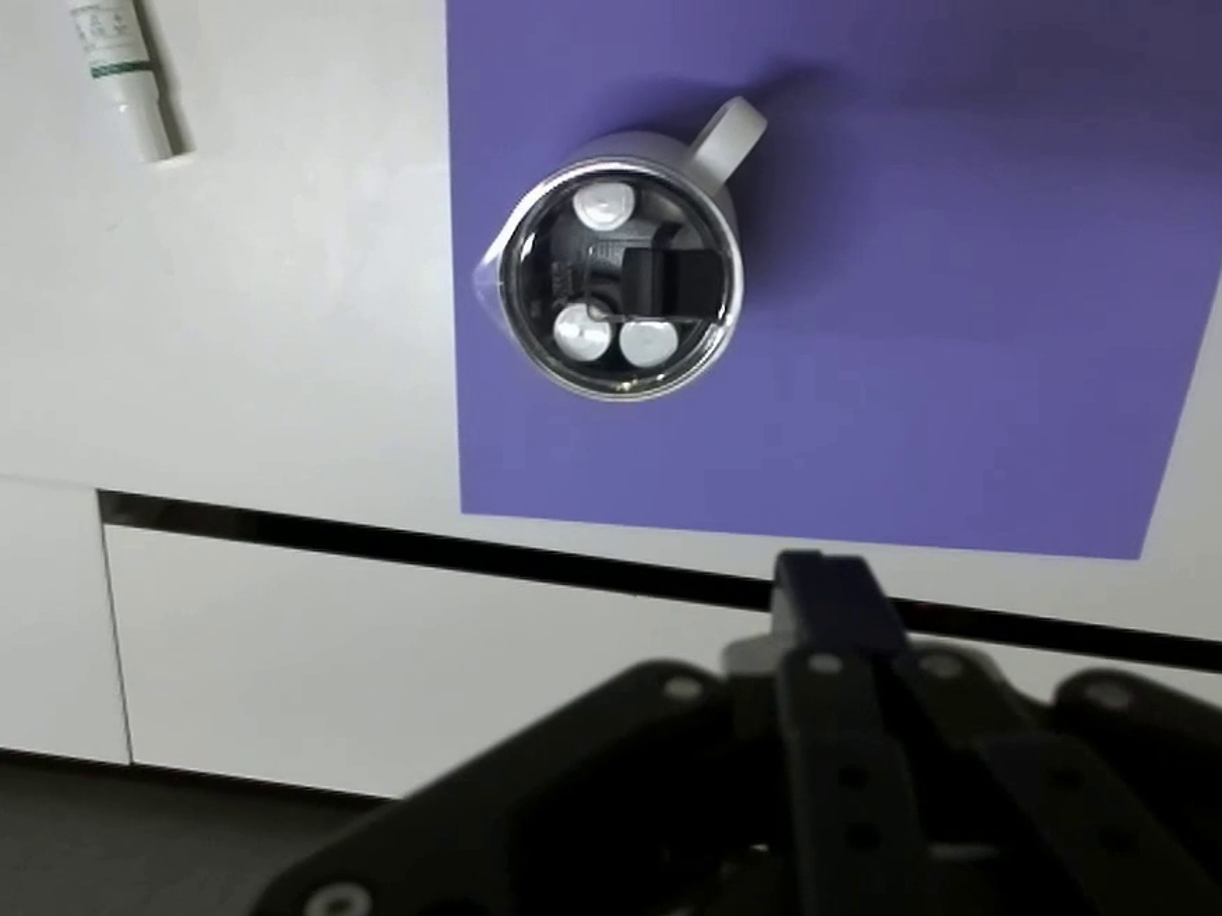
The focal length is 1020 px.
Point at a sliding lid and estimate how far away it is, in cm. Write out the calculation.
Position in the image: (597, 272)
Edges: (537, 197), (702, 362)
Size in the image = √((702 - 537)² + (362 - 197)²) = 233 px
Real size ≈ 8.0 cm
Depth = focal length · real size / size in the image = 1020 · 8.0 / 233 = 35.0 cm
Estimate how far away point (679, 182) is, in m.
0.337
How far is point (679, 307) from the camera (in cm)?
36.1
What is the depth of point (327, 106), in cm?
42.9
